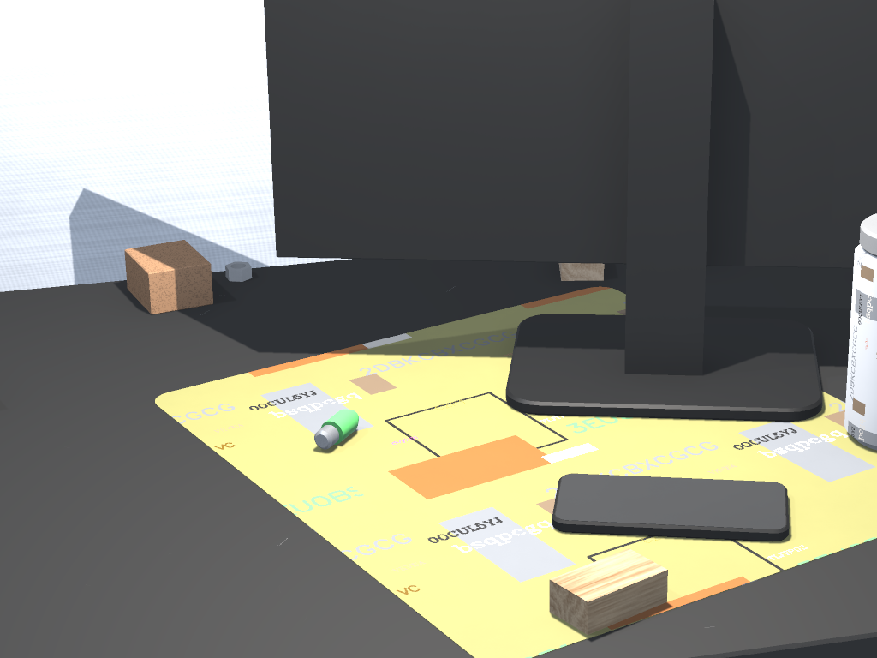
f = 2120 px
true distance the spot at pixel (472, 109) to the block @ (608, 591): 42 centimetres
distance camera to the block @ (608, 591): 119 centimetres
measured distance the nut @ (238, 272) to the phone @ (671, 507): 53 centimetres
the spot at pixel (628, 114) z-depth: 146 centimetres
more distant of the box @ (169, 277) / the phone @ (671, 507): The box
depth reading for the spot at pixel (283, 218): 152 centimetres
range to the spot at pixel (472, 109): 147 centimetres
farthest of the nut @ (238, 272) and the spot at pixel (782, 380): The nut @ (238, 272)
